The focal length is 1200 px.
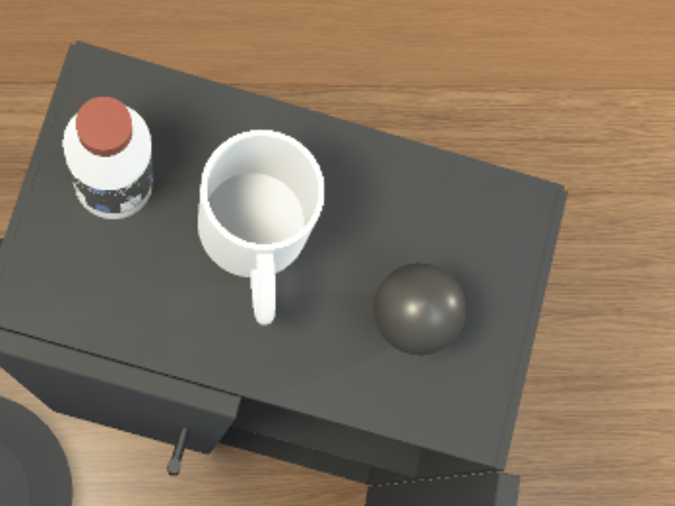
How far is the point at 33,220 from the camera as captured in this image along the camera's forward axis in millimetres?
742

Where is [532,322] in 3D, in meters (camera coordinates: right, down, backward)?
(0.125, 0.045, -0.771)

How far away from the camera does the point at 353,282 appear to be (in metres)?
0.761

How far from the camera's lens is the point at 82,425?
1.219 m

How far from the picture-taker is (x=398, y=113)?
4.382 feet

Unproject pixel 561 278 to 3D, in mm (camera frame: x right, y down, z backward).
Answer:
(245, 28, -1321)

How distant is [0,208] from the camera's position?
1.253 m

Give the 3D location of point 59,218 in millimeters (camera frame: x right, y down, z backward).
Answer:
(-173, -22, -744)

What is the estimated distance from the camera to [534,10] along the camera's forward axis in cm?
242.1

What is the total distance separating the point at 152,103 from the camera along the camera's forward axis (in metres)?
0.768

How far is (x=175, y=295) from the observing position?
74.4cm

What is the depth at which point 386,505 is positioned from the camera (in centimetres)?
111.3
